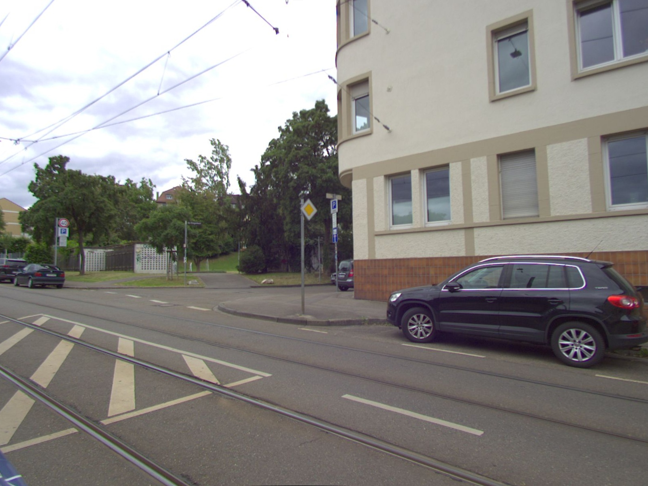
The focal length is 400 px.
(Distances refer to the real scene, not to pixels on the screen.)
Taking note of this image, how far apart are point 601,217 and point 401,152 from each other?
539 cm

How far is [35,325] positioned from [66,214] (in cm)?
2774

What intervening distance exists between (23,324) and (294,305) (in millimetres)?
6814

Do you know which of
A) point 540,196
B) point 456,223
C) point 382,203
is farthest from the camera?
point 382,203

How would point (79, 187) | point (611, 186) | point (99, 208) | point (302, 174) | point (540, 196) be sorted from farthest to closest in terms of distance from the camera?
point (99, 208) → point (79, 187) → point (302, 174) → point (540, 196) → point (611, 186)

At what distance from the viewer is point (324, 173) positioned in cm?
2472

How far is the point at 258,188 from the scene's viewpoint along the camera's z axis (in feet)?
108

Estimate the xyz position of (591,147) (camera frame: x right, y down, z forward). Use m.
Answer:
(6.13, -2.14, 9.68)

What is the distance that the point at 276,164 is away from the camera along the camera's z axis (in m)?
28.6

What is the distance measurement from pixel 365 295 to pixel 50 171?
28.5 meters

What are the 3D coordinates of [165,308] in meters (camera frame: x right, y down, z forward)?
(-4.97, 2.00, 12.38)

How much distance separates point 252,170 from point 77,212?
1434 centimetres

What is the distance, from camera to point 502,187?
10.9 meters

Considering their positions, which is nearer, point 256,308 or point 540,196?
point 540,196

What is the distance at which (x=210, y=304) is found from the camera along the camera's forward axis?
1433 cm

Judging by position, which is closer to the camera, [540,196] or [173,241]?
[540,196]

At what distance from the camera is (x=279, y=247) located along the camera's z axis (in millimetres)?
36395

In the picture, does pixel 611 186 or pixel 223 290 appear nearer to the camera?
pixel 611 186

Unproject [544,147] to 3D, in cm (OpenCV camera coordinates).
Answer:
(538, -228, 1024)

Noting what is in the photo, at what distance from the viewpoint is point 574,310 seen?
641 cm

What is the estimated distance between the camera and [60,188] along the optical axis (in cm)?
2848

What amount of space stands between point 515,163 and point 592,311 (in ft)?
18.4

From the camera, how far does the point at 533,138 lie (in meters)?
10.4
